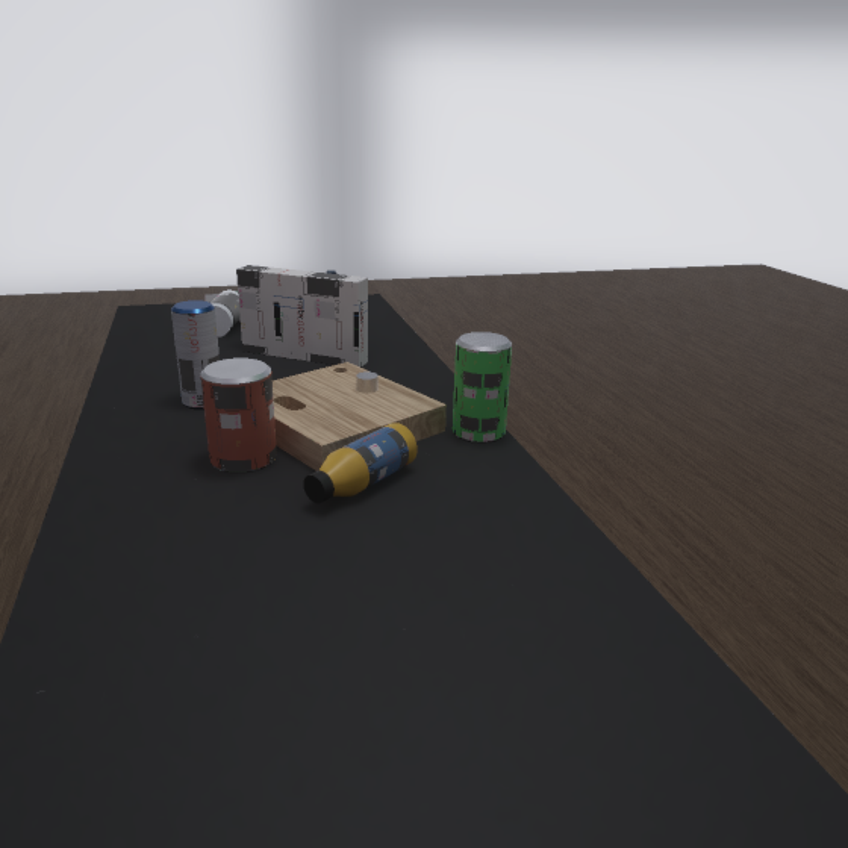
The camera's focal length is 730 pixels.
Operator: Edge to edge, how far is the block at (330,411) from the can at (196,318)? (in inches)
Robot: 1.6
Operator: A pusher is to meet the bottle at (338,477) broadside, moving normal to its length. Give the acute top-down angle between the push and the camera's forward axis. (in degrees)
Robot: 53
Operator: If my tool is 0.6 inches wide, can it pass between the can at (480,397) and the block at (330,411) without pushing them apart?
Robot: no
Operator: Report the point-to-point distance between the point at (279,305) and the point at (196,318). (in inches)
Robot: 9.0
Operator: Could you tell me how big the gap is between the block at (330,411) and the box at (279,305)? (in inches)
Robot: 2.8
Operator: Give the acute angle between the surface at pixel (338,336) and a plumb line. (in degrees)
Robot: 0
